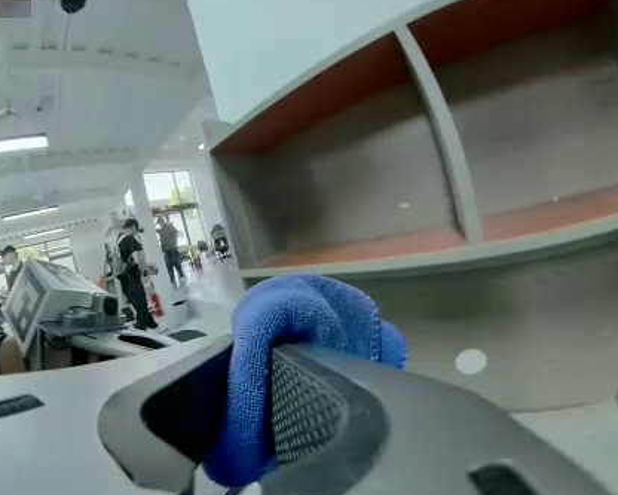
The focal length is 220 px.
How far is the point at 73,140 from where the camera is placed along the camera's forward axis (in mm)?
1546

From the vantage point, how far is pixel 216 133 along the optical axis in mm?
323

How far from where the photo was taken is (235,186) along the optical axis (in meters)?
0.351

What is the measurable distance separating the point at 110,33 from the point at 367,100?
2.064 m

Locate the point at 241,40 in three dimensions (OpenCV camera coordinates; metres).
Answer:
(-0.123, -0.456, 0.357)

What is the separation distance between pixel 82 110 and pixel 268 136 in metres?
2.640

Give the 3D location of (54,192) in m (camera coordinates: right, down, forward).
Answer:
(-3.925, -0.766, 2.003)

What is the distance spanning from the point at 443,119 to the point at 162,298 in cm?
386.5

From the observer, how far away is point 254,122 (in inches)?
10.68

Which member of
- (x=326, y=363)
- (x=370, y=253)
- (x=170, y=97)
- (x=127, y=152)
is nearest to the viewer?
(x=326, y=363)

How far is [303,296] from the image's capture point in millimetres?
107

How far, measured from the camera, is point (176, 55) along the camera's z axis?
53.20 inches

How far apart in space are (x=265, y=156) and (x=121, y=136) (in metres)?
3.110

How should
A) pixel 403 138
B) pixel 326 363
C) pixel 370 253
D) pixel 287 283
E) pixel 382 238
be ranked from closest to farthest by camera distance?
pixel 326 363 < pixel 287 283 < pixel 370 253 < pixel 403 138 < pixel 382 238

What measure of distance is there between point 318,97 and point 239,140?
138 mm

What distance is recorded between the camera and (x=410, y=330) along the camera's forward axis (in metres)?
0.372

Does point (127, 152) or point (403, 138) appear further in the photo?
point (127, 152)

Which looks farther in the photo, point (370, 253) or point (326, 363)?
point (370, 253)

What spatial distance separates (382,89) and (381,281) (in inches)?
11.45

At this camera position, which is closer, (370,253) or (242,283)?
(370,253)

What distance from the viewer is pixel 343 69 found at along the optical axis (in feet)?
0.677

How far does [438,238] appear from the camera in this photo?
9.84 inches

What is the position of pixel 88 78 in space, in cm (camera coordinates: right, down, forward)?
(-179.6, -143.9, 96.8)
